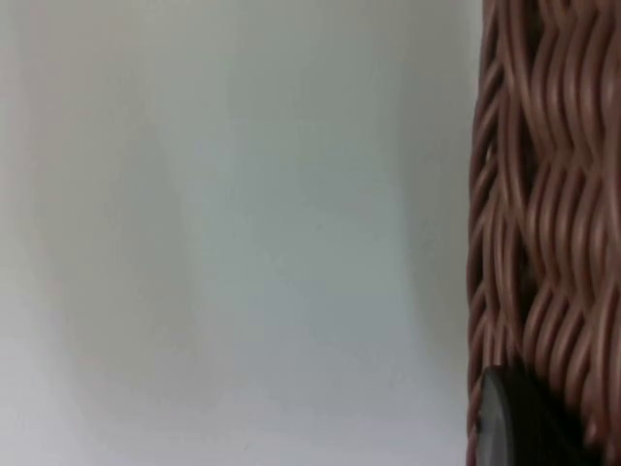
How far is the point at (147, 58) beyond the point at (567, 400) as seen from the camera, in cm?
16.6
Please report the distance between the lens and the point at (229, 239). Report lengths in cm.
27.6
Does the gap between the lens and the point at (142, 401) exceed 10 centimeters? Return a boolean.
true
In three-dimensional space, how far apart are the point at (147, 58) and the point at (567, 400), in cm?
22.6
